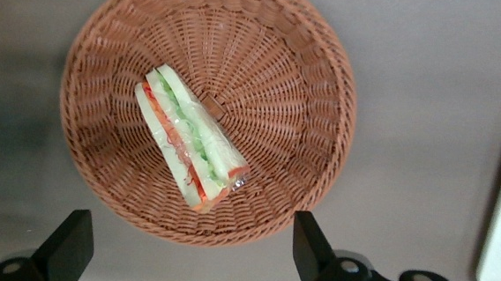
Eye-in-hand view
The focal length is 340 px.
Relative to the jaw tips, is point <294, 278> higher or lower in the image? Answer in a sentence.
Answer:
Point <294, 278> is lower in the image.
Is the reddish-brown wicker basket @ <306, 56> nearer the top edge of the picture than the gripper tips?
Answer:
Yes.
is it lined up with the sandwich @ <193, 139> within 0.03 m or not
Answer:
Yes.
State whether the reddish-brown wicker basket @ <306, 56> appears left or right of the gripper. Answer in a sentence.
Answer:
Aligning the TCP with the reddish-brown wicker basket @ <306, 56> requires a shift to the right.
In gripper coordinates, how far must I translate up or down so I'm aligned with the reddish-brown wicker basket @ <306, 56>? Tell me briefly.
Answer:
It's 7.1 cm up in the gripper's frame.
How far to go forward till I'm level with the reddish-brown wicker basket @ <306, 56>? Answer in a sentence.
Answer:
The remaining forward travel before the fingers are even with the reddish-brown wicker basket @ <306, 56> is 19.7 cm.
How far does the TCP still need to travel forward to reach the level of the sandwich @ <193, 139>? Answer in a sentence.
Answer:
The approach depth from the fingertips to the sandwich @ <193, 139> is about 14.4 cm.
